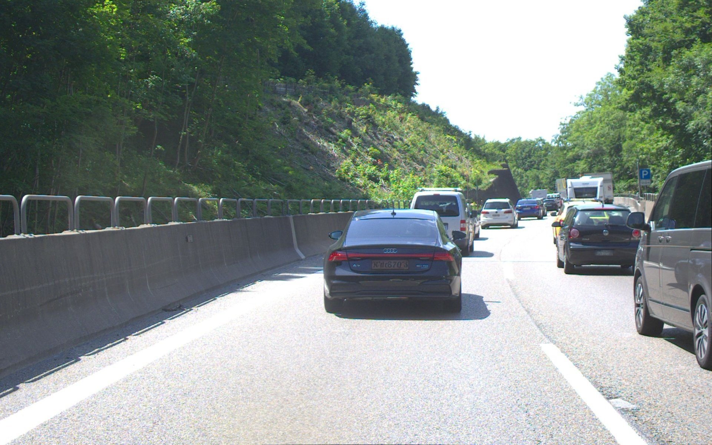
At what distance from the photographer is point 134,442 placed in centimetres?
789

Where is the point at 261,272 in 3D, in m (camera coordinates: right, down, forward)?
(-1.81, 1.05, 24.83)

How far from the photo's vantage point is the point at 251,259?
2479cm

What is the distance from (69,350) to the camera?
1240 centimetres

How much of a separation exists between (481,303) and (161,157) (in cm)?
5243

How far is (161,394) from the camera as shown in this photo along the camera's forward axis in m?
9.81

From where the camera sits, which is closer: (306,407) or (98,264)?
(306,407)

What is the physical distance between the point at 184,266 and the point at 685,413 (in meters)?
11.0

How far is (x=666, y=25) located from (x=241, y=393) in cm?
7330

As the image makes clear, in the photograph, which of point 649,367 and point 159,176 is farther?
point 159,176

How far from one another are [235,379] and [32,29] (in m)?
41.7

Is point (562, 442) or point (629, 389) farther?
point (629, 389)

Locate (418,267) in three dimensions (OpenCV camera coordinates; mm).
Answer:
(816, 631, 16101)

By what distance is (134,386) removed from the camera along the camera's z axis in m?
10.2

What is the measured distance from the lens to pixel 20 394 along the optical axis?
965 cm

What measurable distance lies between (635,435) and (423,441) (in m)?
1.41

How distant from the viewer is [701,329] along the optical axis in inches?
473

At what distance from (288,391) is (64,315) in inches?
153

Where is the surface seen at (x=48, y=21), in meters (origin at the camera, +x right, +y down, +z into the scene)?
(-11.27, -7.23, 46.98)

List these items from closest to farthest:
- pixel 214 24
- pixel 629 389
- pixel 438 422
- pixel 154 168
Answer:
1. pixel 438 422
2. pixel 629 389
3. pixel 154 168
4. pixel 214 24

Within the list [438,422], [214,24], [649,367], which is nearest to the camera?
[438,422]

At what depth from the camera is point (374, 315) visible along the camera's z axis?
1691 cm

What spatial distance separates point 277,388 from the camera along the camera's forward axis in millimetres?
10167
